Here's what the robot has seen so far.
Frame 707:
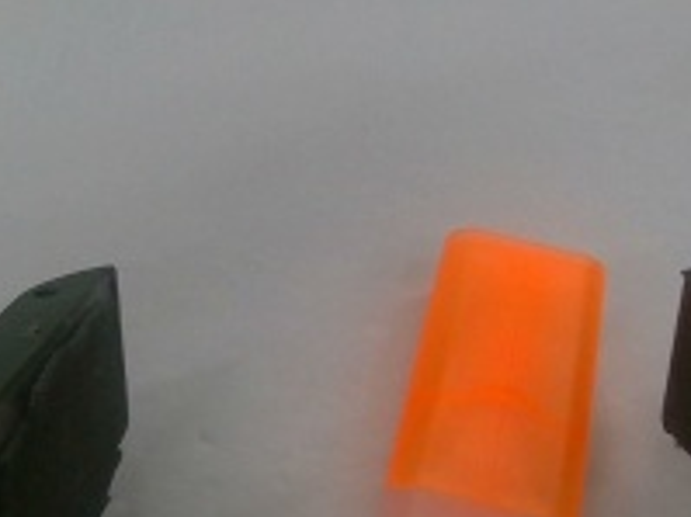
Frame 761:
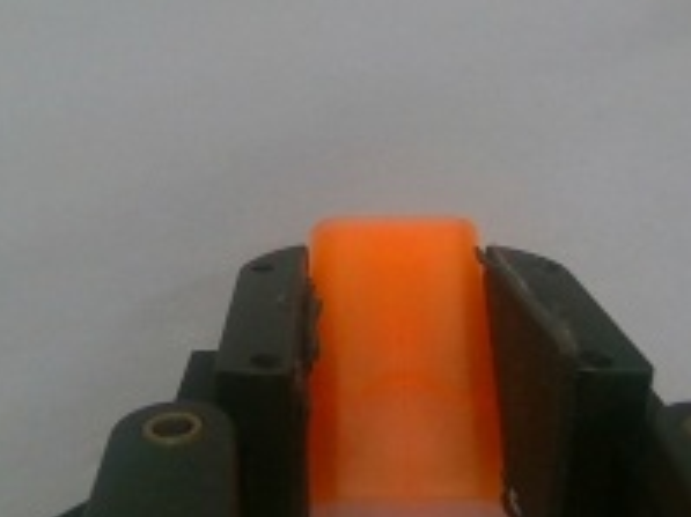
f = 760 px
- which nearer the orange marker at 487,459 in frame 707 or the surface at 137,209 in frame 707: the orange marker at 487,459 in frame 707
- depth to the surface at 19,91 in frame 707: 14 cm
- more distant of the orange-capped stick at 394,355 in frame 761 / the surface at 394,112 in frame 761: the surface at 394,112 in frame 761
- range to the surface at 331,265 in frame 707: 13 cm
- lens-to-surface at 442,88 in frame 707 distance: 15 cm
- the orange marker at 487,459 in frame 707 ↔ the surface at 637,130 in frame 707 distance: 8 cm
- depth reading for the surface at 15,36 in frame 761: 15 cm
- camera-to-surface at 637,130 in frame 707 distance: 15 cm
